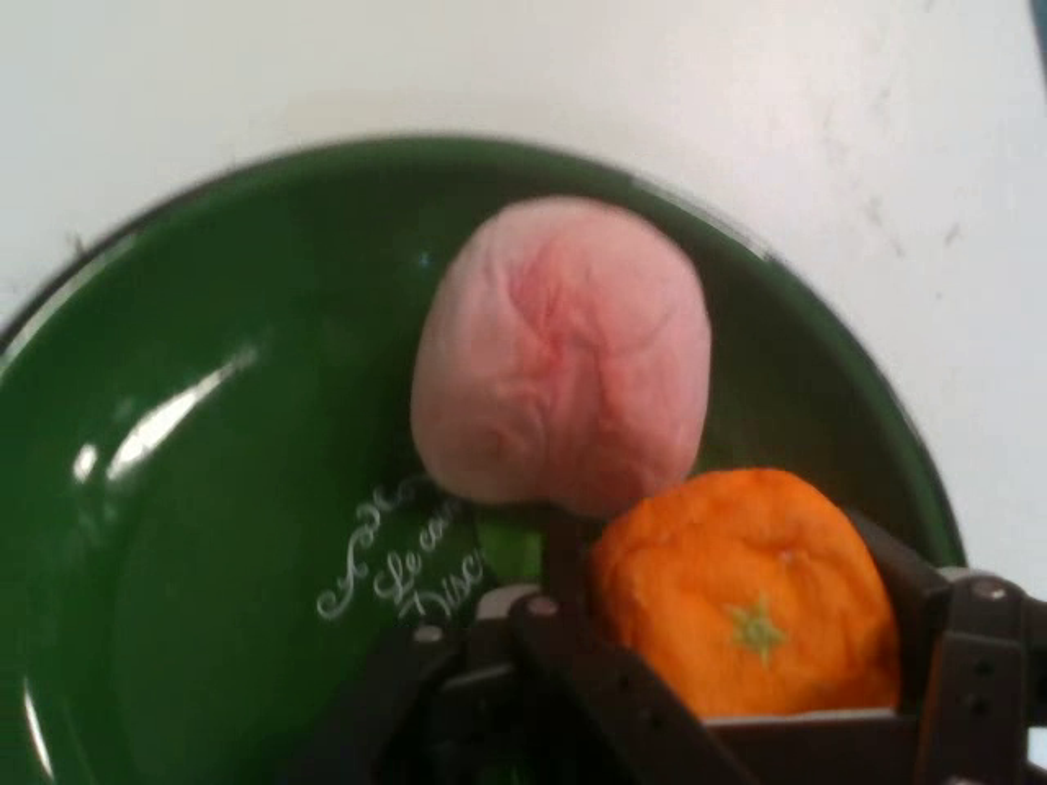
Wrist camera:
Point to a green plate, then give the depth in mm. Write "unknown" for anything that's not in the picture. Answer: (197, 538), 229 millimeters
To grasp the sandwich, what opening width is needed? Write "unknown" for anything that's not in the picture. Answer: unknown
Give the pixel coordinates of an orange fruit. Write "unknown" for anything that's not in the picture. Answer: (745, 599)
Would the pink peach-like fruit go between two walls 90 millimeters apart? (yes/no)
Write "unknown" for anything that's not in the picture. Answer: yes
